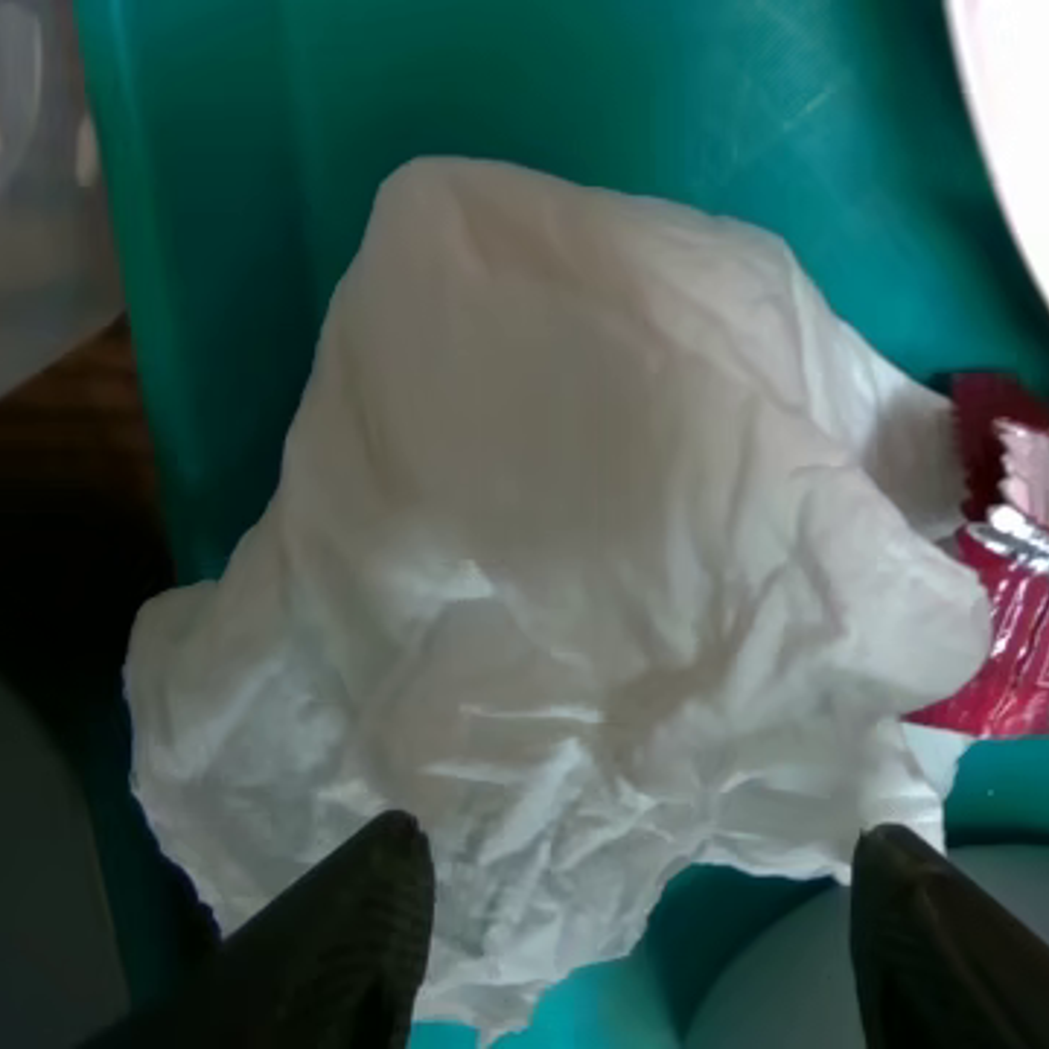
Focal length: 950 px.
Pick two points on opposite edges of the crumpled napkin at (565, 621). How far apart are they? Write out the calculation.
Real size: about 8.4 cm
Edge pixels: (283, 461), (942, 835)
Size in pixels = sqrt((942 - 283)^2 + (835 - 461)^2) = 758 px
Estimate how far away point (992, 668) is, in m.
0.10
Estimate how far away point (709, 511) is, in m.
0.08
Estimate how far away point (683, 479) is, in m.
0.08
